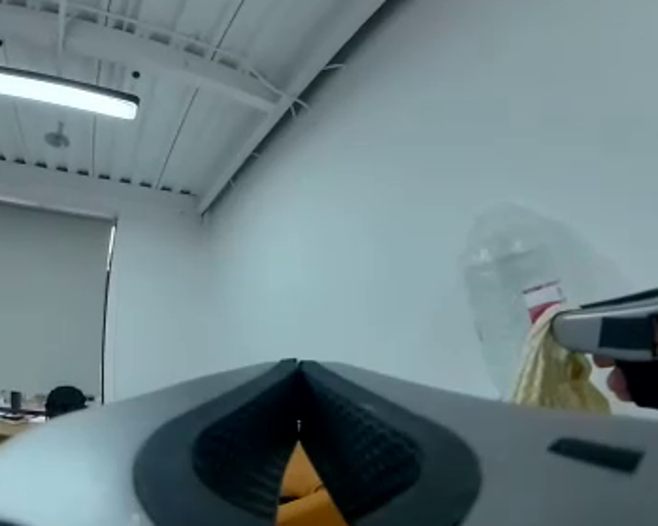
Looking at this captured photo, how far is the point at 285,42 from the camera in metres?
1.546

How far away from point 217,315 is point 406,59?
9.246 feet

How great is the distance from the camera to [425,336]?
3.690 ft

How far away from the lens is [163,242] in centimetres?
304.4

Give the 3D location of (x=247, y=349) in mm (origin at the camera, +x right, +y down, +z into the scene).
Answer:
(-657, 731, 2288)

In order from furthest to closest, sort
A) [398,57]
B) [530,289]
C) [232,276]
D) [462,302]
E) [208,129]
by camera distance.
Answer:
[232,276] > [208,129] > [398,57] > [462,302] > [530,289]

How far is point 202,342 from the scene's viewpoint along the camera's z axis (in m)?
3.094

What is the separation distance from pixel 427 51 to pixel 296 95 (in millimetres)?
984

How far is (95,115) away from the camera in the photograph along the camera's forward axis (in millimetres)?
1748

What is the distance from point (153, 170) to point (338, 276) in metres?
2.533

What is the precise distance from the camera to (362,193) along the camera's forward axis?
1.439 metres

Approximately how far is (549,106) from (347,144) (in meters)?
1.035

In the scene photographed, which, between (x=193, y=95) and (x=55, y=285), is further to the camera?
(x=55, y=285)

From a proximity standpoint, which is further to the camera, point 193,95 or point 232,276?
point 232,276

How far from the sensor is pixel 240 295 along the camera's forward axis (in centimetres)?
247.7

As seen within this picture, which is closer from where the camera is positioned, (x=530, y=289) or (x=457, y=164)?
(x=530, y=289)

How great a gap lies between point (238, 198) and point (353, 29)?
1888mm

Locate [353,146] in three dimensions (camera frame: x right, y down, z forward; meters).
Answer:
(0.146, -0.649, 1.504)

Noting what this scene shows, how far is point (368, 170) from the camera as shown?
4.644ft

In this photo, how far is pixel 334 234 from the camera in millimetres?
1587

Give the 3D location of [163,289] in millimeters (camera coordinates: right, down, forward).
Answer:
(-1872, 345, 2945)

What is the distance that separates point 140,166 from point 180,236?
3.173 feet

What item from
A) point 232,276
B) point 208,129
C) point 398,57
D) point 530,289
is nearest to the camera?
point 530,289
